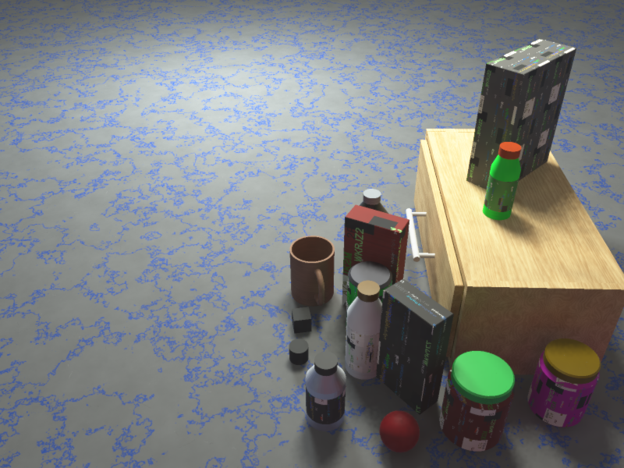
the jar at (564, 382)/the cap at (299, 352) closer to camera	the jar
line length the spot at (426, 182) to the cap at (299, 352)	0.40 meters
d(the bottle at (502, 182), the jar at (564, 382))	0.29 meters
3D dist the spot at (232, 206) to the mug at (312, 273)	0.36 meters
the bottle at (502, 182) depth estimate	0.87 meters
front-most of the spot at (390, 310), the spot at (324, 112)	the spot at (390, 310)
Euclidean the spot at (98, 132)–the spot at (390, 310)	1.06 meters
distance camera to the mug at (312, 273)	0.96 meters
